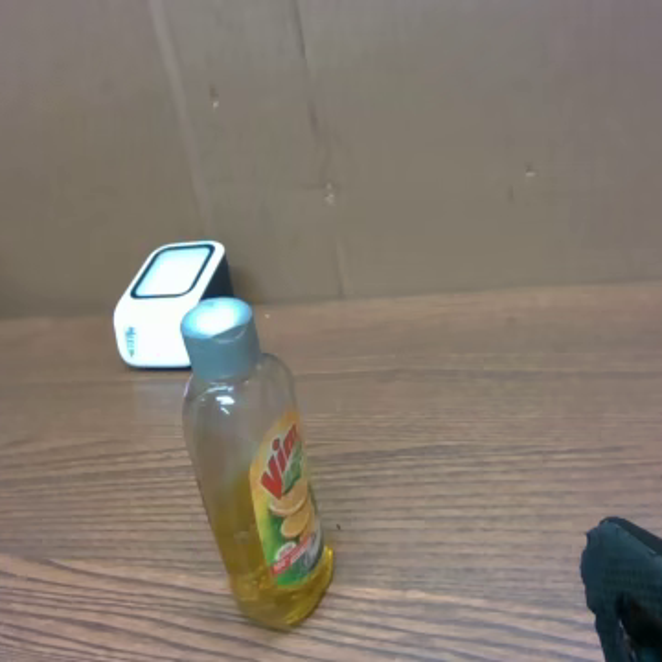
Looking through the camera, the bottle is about 25.5cm away.
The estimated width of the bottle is 4.8cm.
